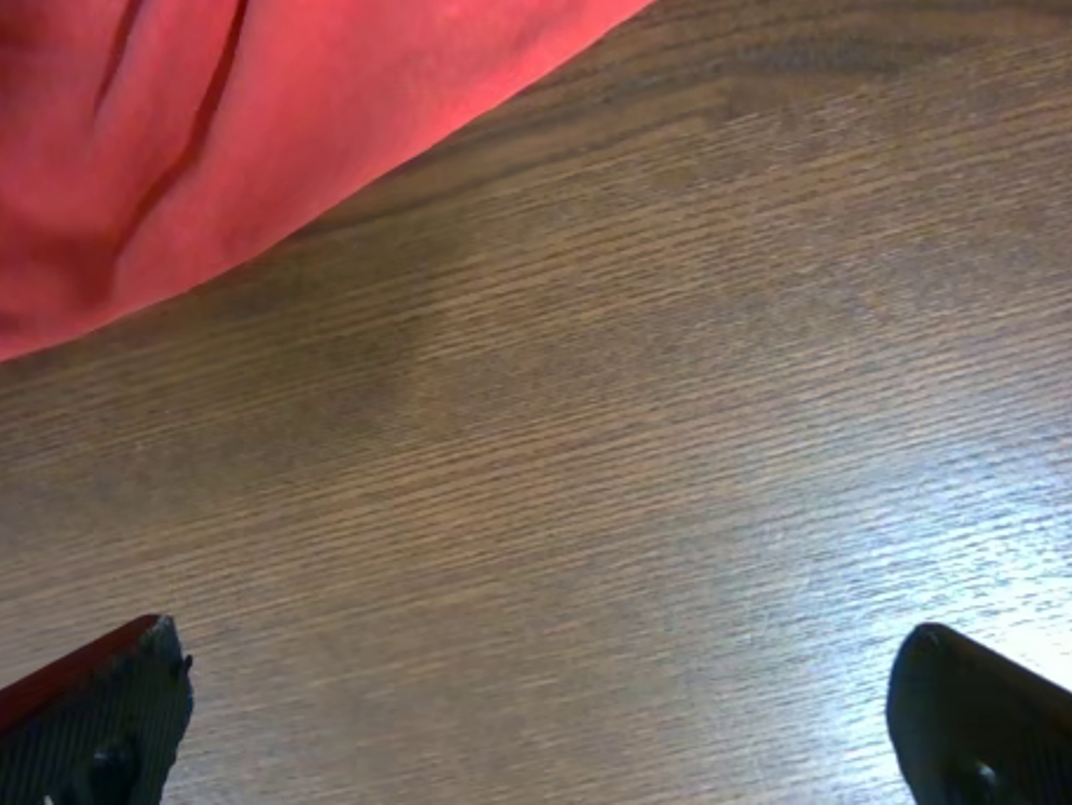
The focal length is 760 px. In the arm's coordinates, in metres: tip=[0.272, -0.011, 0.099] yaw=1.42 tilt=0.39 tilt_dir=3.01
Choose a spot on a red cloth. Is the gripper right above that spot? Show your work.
Red cloth: at (83, 123)
Where the gripper would land: (542, 494)
Offset right in the picture ≈ -0.123 m
Offset up in the picture ≈ 0.100 m
Picture right, in the arm's axes = (cos(yaw), sin(yaw)) = (cos(1.42), sin(1.42)) = (0.150, 0.989)
Picture up, in the arm's axes = (-sin(yaw), cos(yaw)) = (-0.989, 0.150)
Move = offset right × picture right + offset up × picture up = -0.123 × (0.150, 0.989) + 0.100 × (-0.989, 0.150) = (-0.117, -0.107) m
Target = tip + move = (0.272, -0.011) + (-0.117, -0.107) = (0.155, -0.118) m
Length of the move = √((-0.117)² + (-0.107)²) = 0.159 m
Lined up (within 0.02 m)? 0.159 ≥ 0.02, so no
